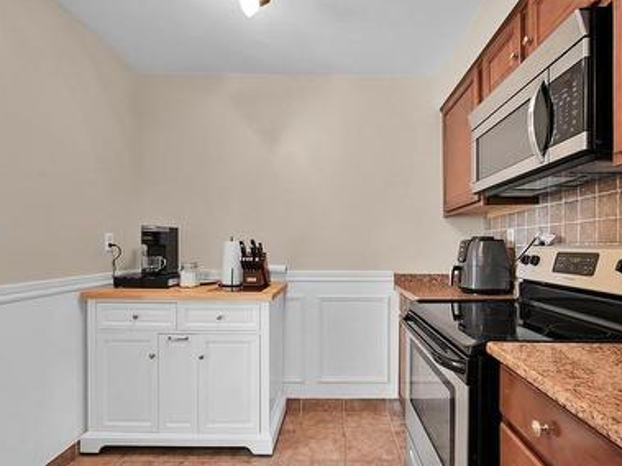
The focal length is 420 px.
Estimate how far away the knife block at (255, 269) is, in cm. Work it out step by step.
Edge pixels: (256, 255), (256, 290)
Real size ≈ 20.4 cm
Size in the image = 290 − 255 = 35 px
Distance = focal length × real size / size in the image = 420 × 20.4 / 35 = 244.8 cm
